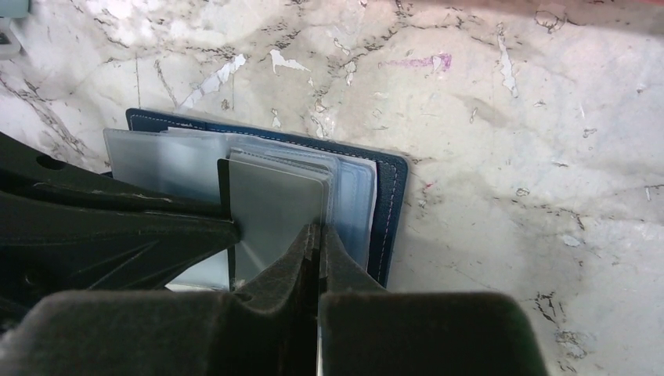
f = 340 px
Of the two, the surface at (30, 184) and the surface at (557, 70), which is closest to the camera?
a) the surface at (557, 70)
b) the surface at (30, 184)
a
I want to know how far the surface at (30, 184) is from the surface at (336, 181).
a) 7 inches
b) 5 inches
b
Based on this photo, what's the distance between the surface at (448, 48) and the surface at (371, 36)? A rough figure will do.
1 inch
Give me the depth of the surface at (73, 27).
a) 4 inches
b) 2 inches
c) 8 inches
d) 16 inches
c
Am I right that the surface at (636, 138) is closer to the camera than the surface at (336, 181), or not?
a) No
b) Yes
b
